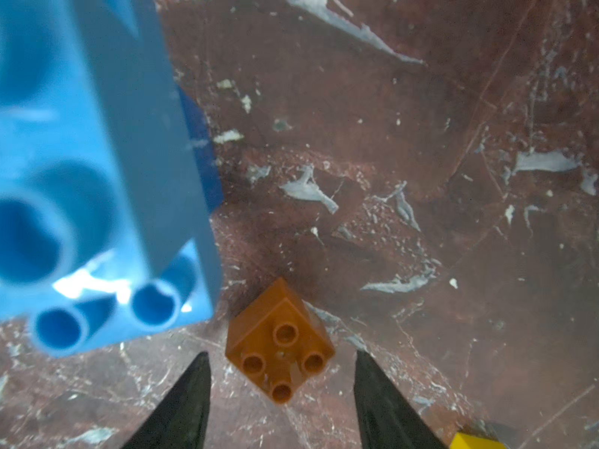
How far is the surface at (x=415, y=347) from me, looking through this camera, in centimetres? 13.3 cm
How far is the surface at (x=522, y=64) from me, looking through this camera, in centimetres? 11.5 cm
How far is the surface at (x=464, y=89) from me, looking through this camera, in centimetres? 11.2 cm
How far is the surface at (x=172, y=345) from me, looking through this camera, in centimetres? 10.9 cm
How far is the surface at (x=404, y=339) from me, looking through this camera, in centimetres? 13.1 cm
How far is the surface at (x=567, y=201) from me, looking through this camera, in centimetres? 13.3 cm
